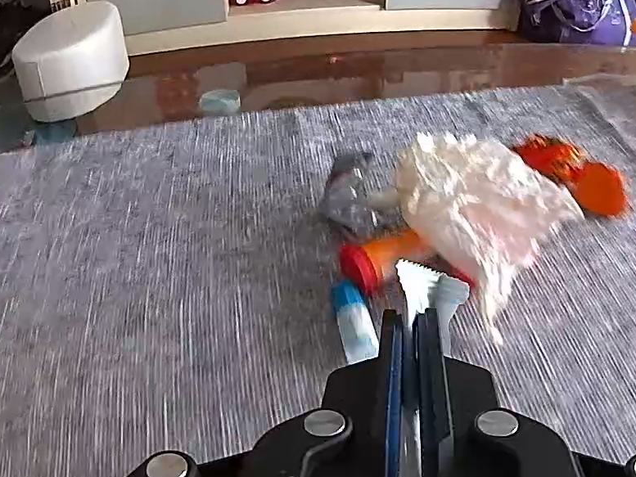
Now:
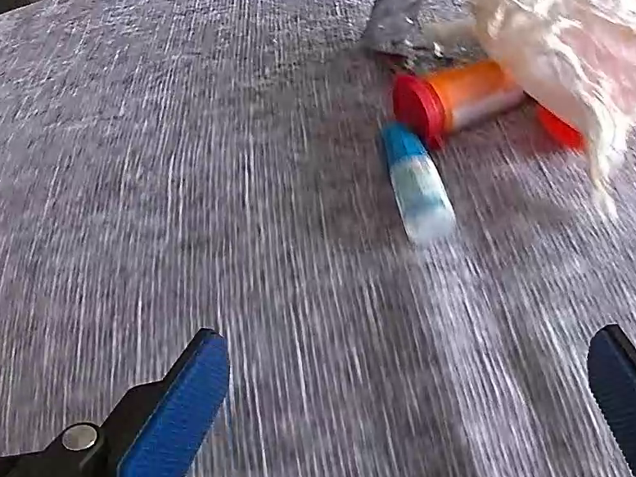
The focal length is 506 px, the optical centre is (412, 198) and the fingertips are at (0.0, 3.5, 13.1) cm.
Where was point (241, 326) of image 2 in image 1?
[236, 423]
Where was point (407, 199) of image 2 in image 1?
[347, 338]
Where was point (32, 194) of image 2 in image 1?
[73, 322]
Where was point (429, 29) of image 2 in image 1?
[368, 200]
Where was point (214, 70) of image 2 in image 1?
[208, 231]
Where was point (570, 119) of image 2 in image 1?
[467, 272]
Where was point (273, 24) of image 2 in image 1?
[252, 190]
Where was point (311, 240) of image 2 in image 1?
[283, 363]
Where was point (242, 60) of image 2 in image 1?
[229, 222]
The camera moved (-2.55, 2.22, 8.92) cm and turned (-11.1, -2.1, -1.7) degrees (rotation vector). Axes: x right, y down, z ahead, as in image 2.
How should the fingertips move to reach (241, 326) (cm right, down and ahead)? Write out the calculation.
Match in image 1: (236, 423)
Lens distortion: too large to triangulate
Depth by eye ≈ 17.0 cm
Right of the camera ≈ -6.2 cm
Down from the camera ≈ 4.6 cm
Offset = (right, down, depth) - fingertips = (-6.2, 4.6, 17.0) - (0.0, 3.5, 13.1) = (-6.2, 1.1, 3.9) cm
Would closing now pinch that exact spot? no
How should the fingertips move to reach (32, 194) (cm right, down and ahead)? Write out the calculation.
Match in image 1: (73, 322)
Lens distortion: noticeable, but triangulation still works here
Without the rotation = (73, 322) rotated by (11.1, 2.1, 1.7) degrees = (105, 211)
Parallax in x = 105 - 32 = 73 px
Pixels from centre = 105 - 412 = -307 px
Depth = (focal length · move right - pixels from centre · move ahead) / parallax = (506 · (-2.55) - (-307) · 8.92) / 73 = (-1290.3 - (-2738.44)) / 73 = 1448.14 / 73 = 19.8 cm
Right of the camera ≈ -18.8 cm
Down from the camera ≈ -0.2 cm
Offset = (right, down, depth) - fingertips = (-18.8, -0.2, 19.8) - (0.0, 3.5, 13.1) = (-18.8, -3.7, 6.7) cm
Would closing now pinch that exact spot? no
